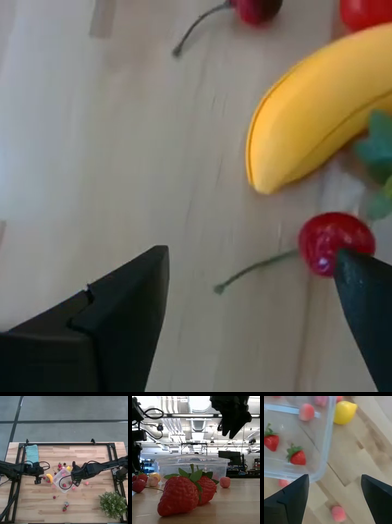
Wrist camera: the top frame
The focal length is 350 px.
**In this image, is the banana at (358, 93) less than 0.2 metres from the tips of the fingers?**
Yes.

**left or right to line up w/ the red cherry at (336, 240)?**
Right.

